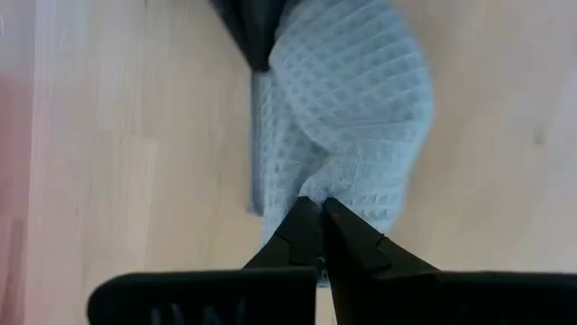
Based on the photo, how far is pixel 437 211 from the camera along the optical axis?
0.619 ft

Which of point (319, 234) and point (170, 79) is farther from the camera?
point (170, 79)

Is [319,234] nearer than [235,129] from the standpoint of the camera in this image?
Yes

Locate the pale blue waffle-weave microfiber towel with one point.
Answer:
(347, 107)

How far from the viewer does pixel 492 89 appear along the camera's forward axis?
6.92 inches

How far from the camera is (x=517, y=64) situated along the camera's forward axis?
17.3cm

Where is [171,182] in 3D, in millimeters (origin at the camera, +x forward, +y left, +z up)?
(201, 82, -12)

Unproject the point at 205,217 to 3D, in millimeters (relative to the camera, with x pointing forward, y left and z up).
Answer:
(203, 60, -36)

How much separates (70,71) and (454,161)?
0.858 feet

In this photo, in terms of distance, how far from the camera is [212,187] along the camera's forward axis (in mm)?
199

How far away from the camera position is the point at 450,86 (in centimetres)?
17.8

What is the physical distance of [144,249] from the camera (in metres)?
0.210

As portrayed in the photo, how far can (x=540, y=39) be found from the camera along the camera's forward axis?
6.69 inches

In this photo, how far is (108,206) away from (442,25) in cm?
25.1

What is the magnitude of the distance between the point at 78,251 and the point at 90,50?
0.476 feet

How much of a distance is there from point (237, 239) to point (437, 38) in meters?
0.182

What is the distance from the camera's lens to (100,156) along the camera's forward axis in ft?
0.667
